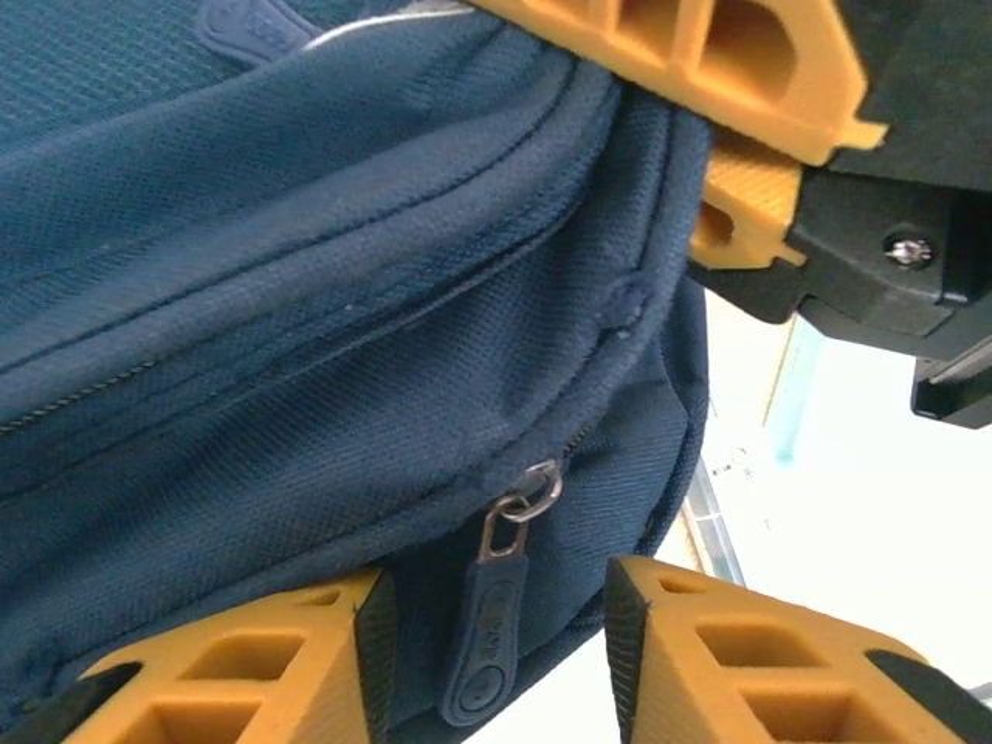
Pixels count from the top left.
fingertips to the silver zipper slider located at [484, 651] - 1.1 centimeters
